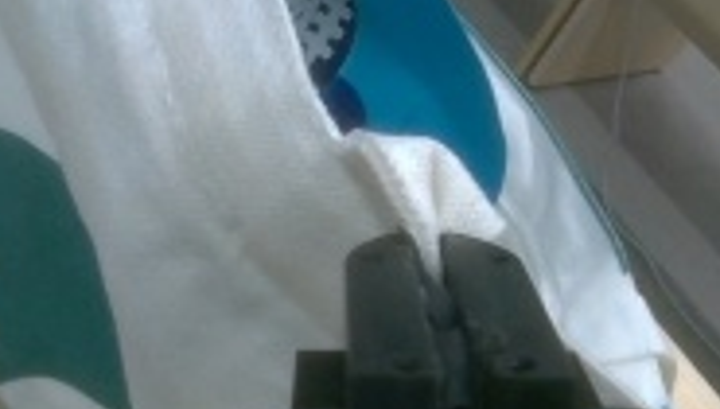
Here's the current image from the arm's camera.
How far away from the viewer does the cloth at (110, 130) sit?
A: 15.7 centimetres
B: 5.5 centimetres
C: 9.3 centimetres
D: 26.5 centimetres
A: 15.7 centimetres
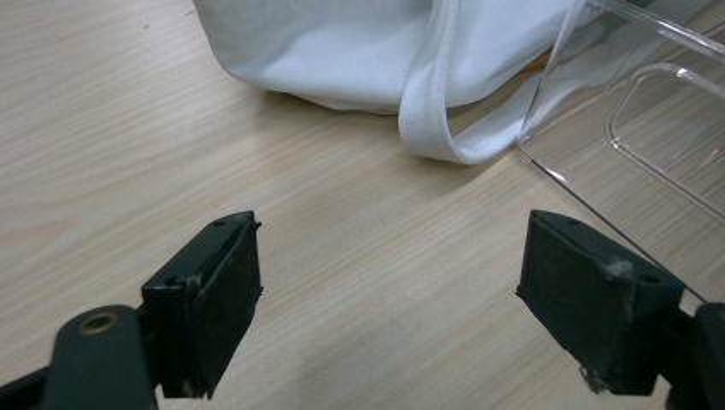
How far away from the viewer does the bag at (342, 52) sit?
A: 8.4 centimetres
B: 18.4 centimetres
B: 18.4 centimetres
